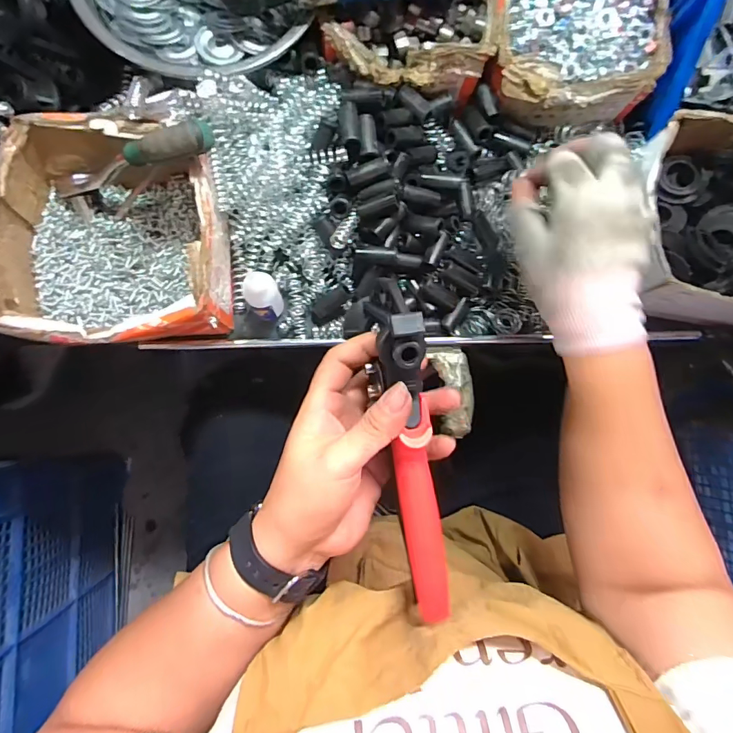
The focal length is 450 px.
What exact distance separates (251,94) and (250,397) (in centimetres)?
28.6

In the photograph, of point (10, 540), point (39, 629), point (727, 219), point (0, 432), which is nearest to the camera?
point (727, 219)

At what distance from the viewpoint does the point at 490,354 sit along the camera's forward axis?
1.932ft

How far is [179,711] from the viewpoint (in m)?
0.281

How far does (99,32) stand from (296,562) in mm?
394

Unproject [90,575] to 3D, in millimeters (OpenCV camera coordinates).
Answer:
(-481, 363, 776)

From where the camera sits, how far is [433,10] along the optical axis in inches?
14.49

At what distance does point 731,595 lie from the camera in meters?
0.310

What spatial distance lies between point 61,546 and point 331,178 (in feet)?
2.302

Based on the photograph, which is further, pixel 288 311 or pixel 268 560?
pixel 288 311

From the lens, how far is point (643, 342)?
0.982ft

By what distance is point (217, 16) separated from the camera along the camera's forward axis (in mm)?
338

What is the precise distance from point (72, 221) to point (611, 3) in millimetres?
478

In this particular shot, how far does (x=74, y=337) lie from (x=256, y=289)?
4.76 inches

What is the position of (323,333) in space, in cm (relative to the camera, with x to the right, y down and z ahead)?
(-3.6, -2.8, 37.3)

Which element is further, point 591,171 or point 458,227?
point 458,227

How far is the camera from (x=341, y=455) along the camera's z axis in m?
0.249

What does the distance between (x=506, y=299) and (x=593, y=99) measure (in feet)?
0.572

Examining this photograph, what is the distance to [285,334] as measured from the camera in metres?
0.376

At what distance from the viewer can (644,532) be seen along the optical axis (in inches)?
11.99

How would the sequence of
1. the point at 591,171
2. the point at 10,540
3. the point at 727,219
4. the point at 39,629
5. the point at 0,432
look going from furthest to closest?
1. the point at 0,432
2. the point at 39,629
3. the point at 10,540
4. the point at 727,219
5. the point at 591,171

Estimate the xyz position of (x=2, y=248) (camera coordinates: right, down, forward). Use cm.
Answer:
(-24.9, -8.1, 30.5)

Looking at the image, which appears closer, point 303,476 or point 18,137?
point 303,476
